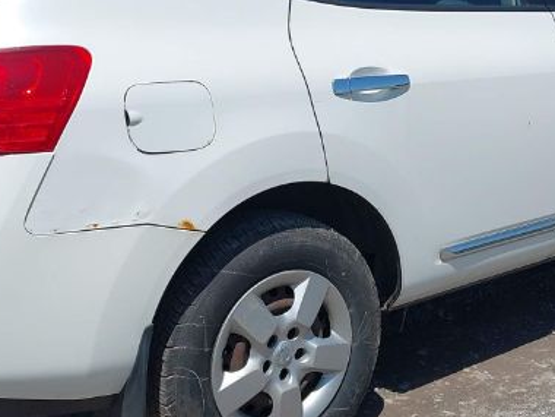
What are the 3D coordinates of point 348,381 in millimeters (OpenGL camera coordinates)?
(220, -534, -3087)

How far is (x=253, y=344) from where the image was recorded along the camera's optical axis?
283 cm

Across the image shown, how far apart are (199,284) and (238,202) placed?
0.24m

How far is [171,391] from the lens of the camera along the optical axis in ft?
8.85

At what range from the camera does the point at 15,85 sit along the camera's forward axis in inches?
93.6

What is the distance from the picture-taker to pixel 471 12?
3.28 metres

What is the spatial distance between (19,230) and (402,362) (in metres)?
1.95

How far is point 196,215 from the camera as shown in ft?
8.50

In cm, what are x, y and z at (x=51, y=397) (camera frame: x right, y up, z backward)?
(-58, -48, -256)

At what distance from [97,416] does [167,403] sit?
7.9 inches

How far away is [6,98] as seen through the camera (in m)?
2.37

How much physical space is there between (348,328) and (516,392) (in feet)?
2.89

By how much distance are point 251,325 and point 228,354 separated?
112 millimetres

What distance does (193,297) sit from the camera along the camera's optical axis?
2.66m

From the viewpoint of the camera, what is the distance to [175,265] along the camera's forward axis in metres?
2.59

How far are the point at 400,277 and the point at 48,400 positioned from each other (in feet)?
3.87

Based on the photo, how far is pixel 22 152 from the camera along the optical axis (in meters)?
2.37

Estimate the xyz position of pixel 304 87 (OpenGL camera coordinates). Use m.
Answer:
(0.08, 0.34, -2.80)
